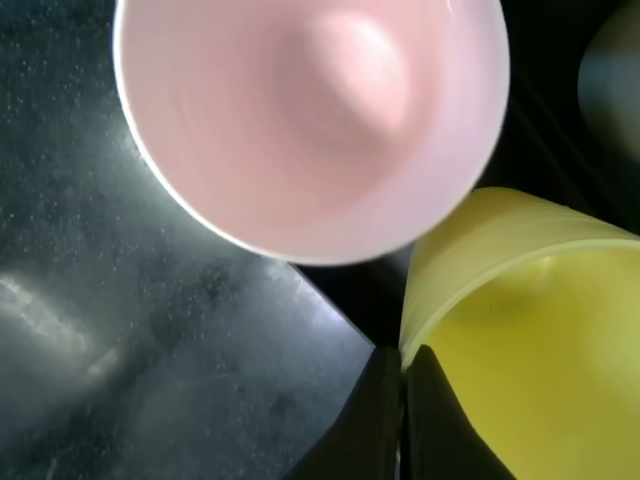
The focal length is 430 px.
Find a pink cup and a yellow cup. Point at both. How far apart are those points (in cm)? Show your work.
Pink cup: at (315, 107), depth: about 15.6 cm
Yellow cup: at (594, 338), depth: about 13.0 cm
Offset across the image: about 11.7 cm
Depth offset = 15.6 - 13.0 = 2.6 cm
Total distance = sqrt(offset across the image^2 + depth offset^2) = sqrt(11.7^2 + 2.6^2) = 12.0 cm
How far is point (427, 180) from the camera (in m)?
0.106
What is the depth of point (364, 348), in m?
0.206
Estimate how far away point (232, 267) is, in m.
0.190
